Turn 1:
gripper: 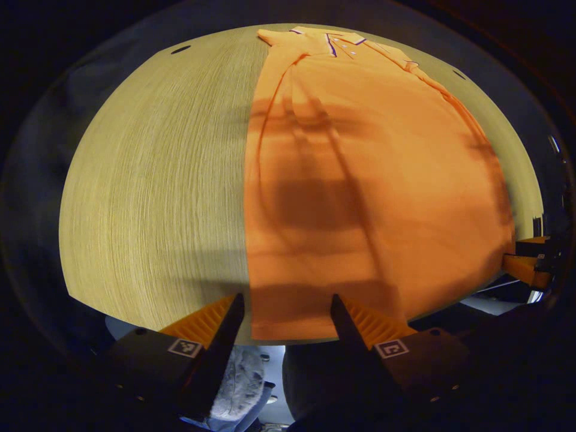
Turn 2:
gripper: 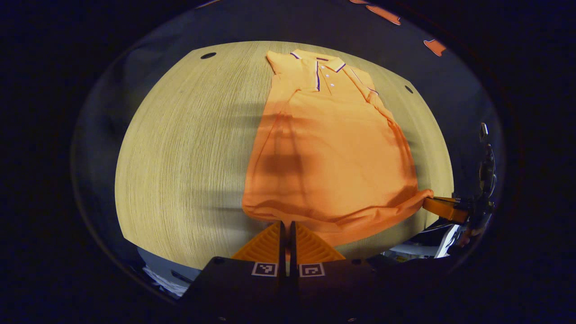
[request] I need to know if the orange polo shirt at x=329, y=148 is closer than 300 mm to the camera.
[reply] yes
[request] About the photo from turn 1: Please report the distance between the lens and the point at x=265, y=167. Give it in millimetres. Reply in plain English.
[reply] Seen from the camera, the point at x=265, y=167 lies at a depth of 161 mm.
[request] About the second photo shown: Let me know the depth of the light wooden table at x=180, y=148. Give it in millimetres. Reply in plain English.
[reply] From where the picture was taken, the light wooden table at x=180, y=148 is about 211 mm away.
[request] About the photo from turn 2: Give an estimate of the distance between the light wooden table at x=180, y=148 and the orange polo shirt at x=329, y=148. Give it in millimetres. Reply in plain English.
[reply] The segment joining the light wooden table at x=180, y=148 and the orange polo shirt at x=329, y=148 has a length of 270 mm.
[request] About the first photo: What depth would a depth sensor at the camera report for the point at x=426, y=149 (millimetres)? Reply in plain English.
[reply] The point at x=426, y=149 lies at roughly 162 mm from the camera.
